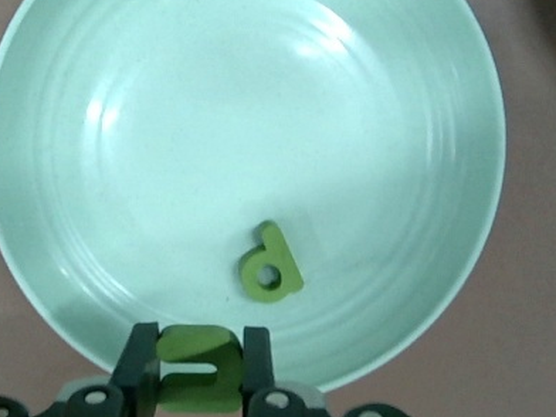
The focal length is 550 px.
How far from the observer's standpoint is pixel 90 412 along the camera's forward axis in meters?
0.11

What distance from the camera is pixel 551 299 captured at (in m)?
0.27

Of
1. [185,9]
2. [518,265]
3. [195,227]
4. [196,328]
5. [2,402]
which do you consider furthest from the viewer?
[518,265]

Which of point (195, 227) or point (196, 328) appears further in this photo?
point (195, 227)

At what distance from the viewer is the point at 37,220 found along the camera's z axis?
0.21 m

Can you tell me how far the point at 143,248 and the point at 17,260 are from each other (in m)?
0.05

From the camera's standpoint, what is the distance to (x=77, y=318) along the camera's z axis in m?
0.21

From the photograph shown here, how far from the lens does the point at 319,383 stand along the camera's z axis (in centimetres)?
23.0

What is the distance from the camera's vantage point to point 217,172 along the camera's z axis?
0.23 m

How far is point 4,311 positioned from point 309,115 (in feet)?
0.51

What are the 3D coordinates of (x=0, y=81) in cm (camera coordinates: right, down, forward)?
(-9.8, -4.5, 18.4)

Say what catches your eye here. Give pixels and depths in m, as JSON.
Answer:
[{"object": "olive green letter", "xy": [199, 392], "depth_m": 0.147}]

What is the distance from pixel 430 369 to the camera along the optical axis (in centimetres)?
26.7

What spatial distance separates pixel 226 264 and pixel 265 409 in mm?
120

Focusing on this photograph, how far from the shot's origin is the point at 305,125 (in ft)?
0.75

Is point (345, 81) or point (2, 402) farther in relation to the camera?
point (345, 81)

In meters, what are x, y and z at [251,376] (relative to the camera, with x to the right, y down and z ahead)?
(-0.007, 0.040, 0.135)
